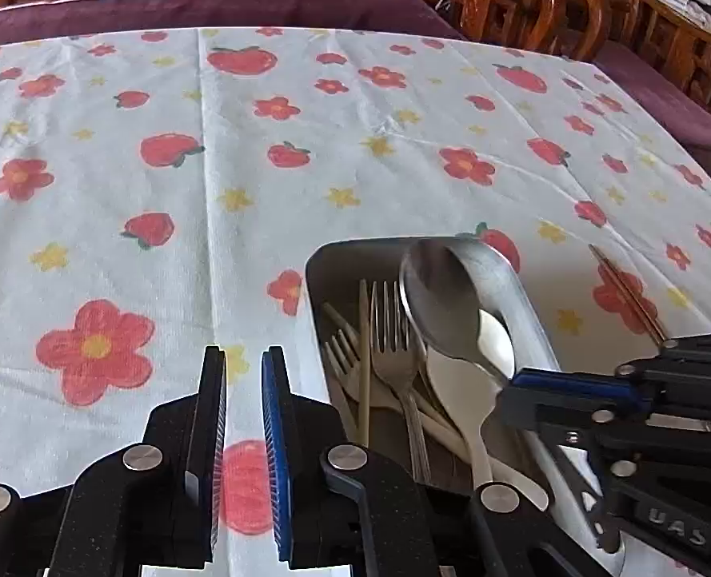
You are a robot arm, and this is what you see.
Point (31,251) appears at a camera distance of 27.4 cm.
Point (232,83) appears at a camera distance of 45.7 cm.
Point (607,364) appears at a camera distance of 31.2 cm.
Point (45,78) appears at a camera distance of 41.9 cm.
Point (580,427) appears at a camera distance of 15.4 cm.
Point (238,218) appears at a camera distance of 33.1 cm.
